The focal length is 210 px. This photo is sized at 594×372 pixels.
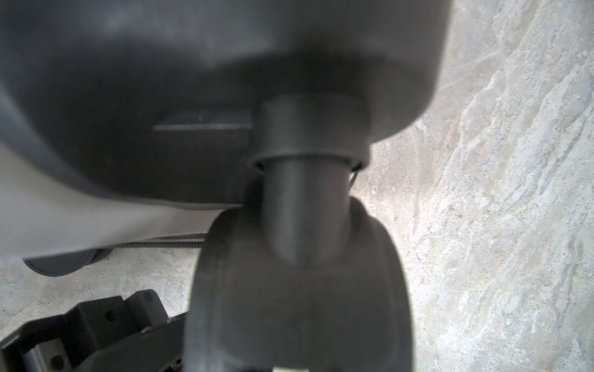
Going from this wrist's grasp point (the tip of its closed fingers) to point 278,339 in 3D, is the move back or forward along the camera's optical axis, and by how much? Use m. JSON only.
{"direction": "back", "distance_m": 0.050}

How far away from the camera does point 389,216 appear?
0.24 m

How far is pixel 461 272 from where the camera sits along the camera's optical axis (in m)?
0.24

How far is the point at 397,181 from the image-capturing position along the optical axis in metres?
0.24

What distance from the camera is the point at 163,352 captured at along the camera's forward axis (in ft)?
0.31

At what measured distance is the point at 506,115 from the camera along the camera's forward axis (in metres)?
0.24

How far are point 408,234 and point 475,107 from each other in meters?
0.16

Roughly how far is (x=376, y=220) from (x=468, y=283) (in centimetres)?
26.8

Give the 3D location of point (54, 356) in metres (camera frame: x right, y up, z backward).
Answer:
(-0.100, -0.063, -0.089)

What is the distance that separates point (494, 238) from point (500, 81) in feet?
0.55

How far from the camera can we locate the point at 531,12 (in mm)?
239

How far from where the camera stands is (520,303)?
0.24m

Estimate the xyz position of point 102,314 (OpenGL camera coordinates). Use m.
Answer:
(-0.096, -0.055, -0.109)

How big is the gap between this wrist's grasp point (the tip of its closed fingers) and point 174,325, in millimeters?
55

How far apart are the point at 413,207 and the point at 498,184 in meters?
0.10

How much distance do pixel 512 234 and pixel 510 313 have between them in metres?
0.09

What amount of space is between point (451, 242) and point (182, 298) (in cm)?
31.4

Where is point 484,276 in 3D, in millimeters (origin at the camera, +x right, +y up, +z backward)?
(228, -82, -239)

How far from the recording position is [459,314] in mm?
239

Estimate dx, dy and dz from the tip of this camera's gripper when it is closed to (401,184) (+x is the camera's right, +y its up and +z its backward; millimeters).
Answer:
(133, 67, -145)

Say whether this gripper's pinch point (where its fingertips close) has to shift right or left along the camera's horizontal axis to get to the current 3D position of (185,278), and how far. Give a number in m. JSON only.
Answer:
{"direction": "left", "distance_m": 0.115}

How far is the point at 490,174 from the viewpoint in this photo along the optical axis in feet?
0.79
